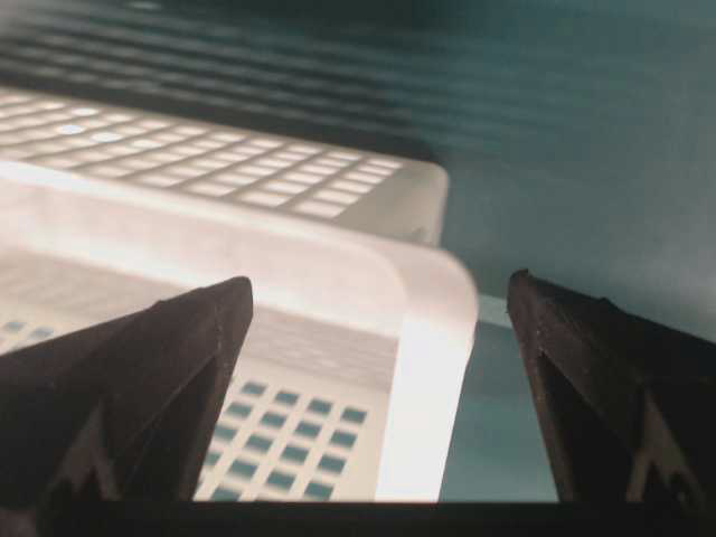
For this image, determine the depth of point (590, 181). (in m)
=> roughly 0.260 m
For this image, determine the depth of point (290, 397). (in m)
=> roughly 0.313 m
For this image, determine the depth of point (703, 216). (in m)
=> roughly 0.254 m
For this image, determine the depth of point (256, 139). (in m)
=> roughly 0.273 m
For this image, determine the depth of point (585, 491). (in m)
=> roughly 0.124 m
